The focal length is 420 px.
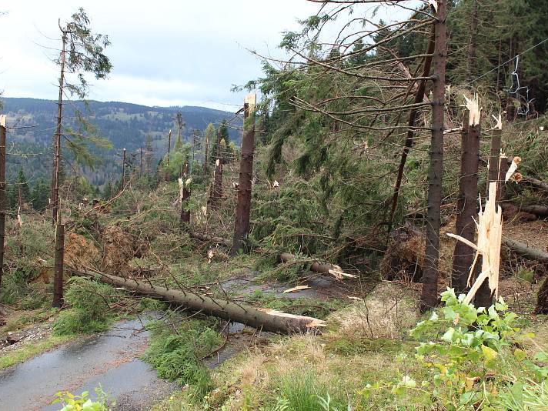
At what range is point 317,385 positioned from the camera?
291 cm

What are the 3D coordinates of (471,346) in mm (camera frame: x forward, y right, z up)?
(1811, 851, -609)

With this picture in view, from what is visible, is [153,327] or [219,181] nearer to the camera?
[153,327]

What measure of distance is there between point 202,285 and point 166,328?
2.93 ft

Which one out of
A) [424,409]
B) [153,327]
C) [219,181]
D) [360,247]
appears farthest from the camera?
[219,181]

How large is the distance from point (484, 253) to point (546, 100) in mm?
24497

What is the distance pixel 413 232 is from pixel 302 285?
236 centimetres

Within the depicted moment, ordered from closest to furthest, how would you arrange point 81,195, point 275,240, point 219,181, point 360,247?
point 360,247 → point 275,240 → point 219,181 → point 81,195

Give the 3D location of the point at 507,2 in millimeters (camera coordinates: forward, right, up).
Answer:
(20257, 11283, 9795)

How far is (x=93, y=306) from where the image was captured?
689cm

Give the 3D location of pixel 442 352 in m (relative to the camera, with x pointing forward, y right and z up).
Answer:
(1.82, 0.73, -0.64)

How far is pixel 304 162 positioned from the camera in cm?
814

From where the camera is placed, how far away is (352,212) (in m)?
7.96

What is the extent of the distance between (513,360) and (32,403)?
15.1 feet

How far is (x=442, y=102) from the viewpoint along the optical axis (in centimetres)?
501

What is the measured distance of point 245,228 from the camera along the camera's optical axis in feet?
38.9

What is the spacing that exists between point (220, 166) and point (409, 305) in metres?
11.2

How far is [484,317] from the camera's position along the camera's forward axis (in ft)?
5.85

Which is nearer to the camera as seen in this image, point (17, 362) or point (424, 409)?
point (424, 409)

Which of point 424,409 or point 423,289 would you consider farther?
point 423,289

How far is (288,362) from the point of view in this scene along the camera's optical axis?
13.1 ft

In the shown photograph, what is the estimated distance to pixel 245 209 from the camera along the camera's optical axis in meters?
11.8

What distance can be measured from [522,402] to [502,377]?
1.14 ft
